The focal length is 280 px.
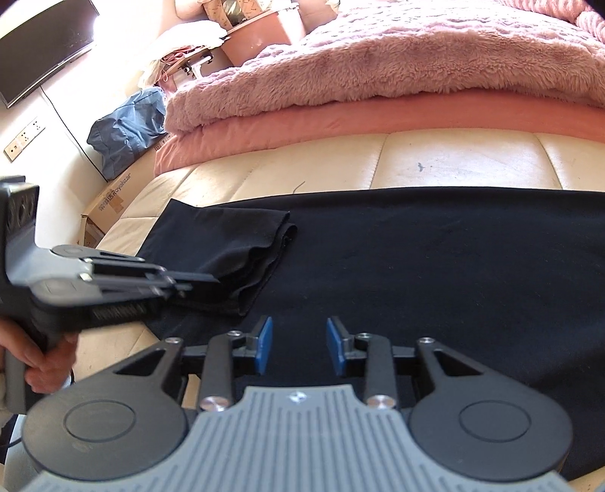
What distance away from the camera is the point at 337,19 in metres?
1.283

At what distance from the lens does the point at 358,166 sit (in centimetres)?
30.6

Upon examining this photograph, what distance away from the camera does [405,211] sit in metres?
0.225

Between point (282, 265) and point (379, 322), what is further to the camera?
point (282, 265)

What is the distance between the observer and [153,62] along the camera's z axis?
112.5cm

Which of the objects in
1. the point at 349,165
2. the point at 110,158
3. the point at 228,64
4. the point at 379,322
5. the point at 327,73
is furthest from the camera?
the point at 228,64

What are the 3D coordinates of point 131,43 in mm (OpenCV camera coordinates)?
(-1013, -1261, 1108)

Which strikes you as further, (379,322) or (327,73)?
(327,73)

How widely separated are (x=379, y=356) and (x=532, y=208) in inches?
7.55

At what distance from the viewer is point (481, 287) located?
15.7cm

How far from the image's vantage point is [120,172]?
110.7 centimetres

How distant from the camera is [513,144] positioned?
228mm

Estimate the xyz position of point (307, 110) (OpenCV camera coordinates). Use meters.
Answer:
(0.014, -0.241, 0.434)

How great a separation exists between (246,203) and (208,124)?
355mm

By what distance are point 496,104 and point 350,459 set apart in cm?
41.0

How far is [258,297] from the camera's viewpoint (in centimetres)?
23.6

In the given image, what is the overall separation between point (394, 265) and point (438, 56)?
1.047ft

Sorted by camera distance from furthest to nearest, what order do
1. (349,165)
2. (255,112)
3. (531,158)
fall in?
(255,112), (349,165), (531,158)

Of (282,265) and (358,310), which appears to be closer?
(358,310)

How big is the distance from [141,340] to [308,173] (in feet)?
0.912

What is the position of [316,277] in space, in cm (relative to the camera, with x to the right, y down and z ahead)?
(1.3, 2.0, 22.4)

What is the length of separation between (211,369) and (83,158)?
5.057 feet

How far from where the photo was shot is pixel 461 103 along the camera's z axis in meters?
0.294
